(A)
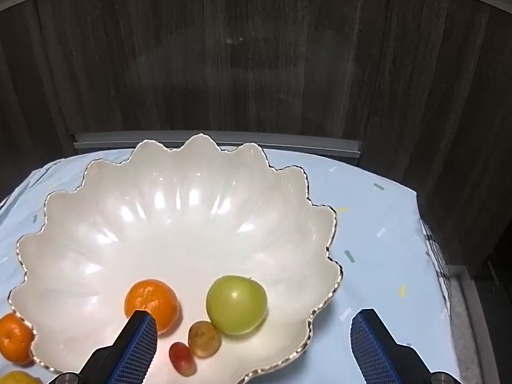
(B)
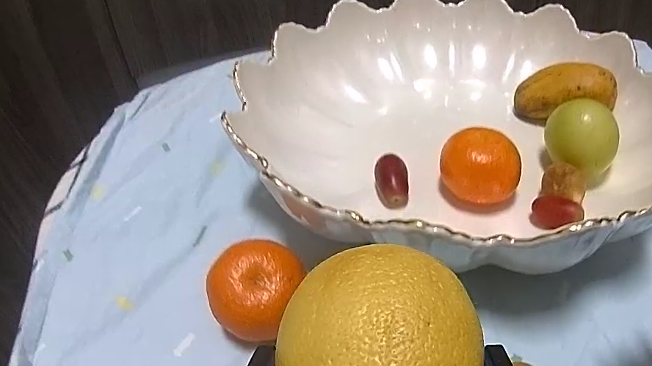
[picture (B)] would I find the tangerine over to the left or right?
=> right
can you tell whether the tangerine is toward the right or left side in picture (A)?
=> left
